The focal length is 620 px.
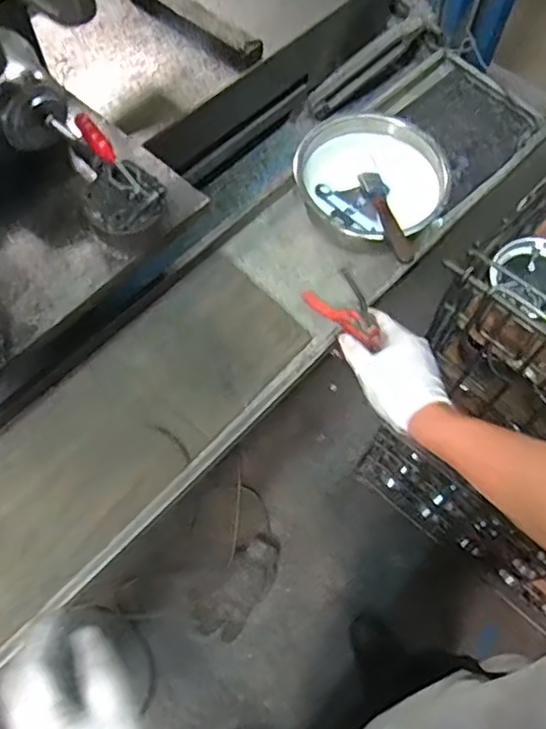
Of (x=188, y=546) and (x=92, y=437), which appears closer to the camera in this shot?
(x=92, y=437)

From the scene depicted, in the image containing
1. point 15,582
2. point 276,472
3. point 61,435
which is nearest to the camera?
point 15,582

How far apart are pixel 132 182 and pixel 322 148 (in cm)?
27.8

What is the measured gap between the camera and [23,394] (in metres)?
0.646

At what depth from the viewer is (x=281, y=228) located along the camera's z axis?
2.394 ft

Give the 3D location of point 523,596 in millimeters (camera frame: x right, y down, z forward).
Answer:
(485, 450, 1196)

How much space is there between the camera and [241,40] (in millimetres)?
716

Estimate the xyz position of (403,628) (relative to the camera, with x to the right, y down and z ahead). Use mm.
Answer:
(273, 554, 1298)

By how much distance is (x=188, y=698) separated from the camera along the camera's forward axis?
1231 mm

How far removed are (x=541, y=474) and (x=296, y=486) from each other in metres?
0.965

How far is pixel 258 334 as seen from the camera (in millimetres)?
666

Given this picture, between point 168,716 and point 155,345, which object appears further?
point 168,716

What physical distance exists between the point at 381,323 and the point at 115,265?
251 mm

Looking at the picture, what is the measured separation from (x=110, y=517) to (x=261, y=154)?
0.532 meters

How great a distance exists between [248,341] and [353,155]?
9.76 inches

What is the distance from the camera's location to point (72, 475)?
60.4cm

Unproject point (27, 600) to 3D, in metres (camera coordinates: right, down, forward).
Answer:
(-0.216, 0.208, 0.552)

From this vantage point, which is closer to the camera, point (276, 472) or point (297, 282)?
point (297, 282)

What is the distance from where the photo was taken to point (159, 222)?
0.566 meters

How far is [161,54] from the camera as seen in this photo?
2.398 ft

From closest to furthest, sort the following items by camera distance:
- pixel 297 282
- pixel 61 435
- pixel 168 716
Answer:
pixel 61 435, pixel 297 282, pixel 168 716

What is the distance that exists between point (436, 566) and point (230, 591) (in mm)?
428

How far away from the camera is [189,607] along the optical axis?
1.283 m
